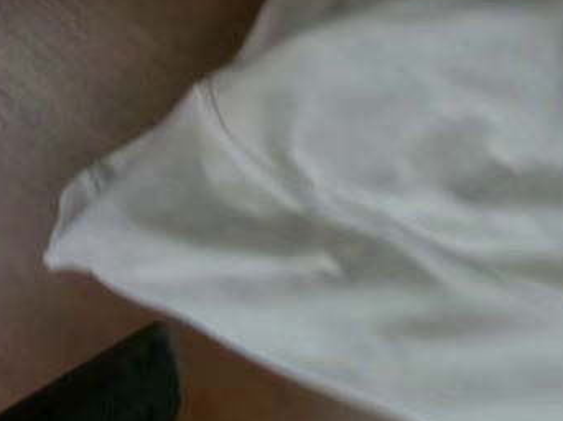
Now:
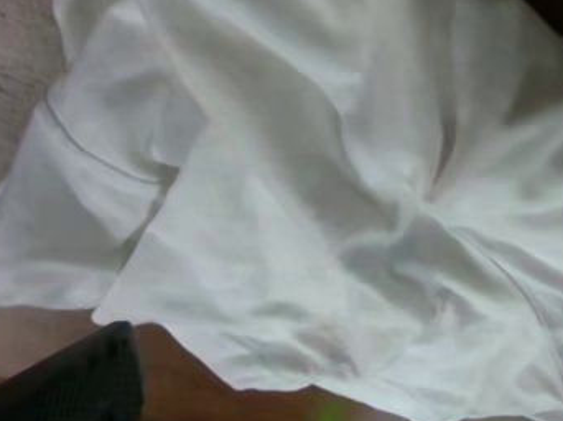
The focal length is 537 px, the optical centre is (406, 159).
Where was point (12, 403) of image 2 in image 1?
on the gripper
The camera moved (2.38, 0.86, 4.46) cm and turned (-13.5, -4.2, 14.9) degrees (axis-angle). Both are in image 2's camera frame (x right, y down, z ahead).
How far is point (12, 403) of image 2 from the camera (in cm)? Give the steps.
In image 1: it moves with the camera, so can't triangulate
Depth ~ 6.6 cm
